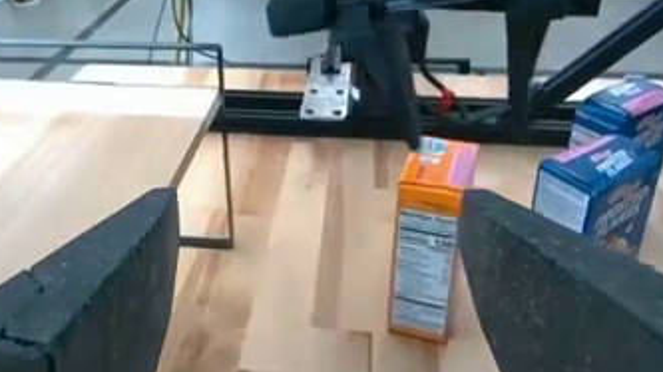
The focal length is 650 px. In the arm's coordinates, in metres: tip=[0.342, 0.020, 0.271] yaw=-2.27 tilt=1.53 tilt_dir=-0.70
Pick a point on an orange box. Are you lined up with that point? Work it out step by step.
Orange box: pixel (437, 178)
Where the gripper would land if it went straight down: below the picture
Error right in the picture: about 0.095 m
Error up in the picture: about 0.263 m
Picture right, in the arm's axes = (cos(yaw), sin(yaw)) = (cos(-2.27), sin(-2.27)) = (-0.644, -0.765)
Picture up, in the arm's axes = (-sin(yaw), cos(yaw)) = (0.765, -0.644)
Move = error right * picture right + error up * picture up = 0.095 * (-0.644, -0.765) + 0.263 * (0.765, -0.644) = (0.140, -0.242) m
New position = tip + move = (0.342, 0.020) + (0.140, -0.242) = (0.482, -0.222) m
Distance to move = sqrt(0.140^2 + (-0.242)^2) = 0.280 m
Lined up (within 0.02 m)? 0.280 >= 0.02, so no
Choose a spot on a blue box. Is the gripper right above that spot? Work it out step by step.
Blue box: pixel (600, 178)
Where the gripper would land if it went straight down: below the picture
Error right in the picture: about 0.195 m
Error up in the picture: about 0.257 m
Picture right, in the arm's axes = (cos(yaw), sin(yaw)) = (cos(-2.27), sin(-2.27)) = (-0.644, -0.765)
Picture up, in the arm's axes = (-sin(yaw), cos(yaw)) = (0.765, -0.644)
Move = error right * picture right + error up * picture up = 0.195 * (-0.644, -0.765) + 0.257 * (0.765, -0.644) = (0.071, -0.315) m
New position = tip + move = (0.342, 0.020) + (0.071, -0.315) = (0.413, -0.295) m
Distance to move = sqrt(0.071^2 + (-0.315)^2) = 0.323 m
Lined up (within 0.02 m)? 0.323 >= 0.02, so no
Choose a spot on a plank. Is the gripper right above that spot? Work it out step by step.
Plank: pixel (24, 160)
Where the gripper would land if it went straight down: below the picture
Error right in the picture: about -0.159 m
Error up in the picture: about 0.254 m
Picture right, in the arm's axes = (cos(yaw), sin(yaw)) = (cos(-2.27), sin(-2.27)) = (-0.644, -0.765)
Picture up, in the arm's axes = (-sin(yaw), cos(yaw)) = (0.765, -0.644)
Move = error right * picture right + error up * picture up = -0.159 * (-0.644, -0.765) + 0.254 * (0.765, -0.644) = (0.297, -0.042) m
New position = tip + move = (0.342, 0.020) + (0.297, -0.042) = (0.639, -0.022) m
Distance to move = sqrt(0.297^2 + (-0.042)^2) = 0.300 m
Lined up (within 0.02 m)? 0.300 >= 0.02, so no
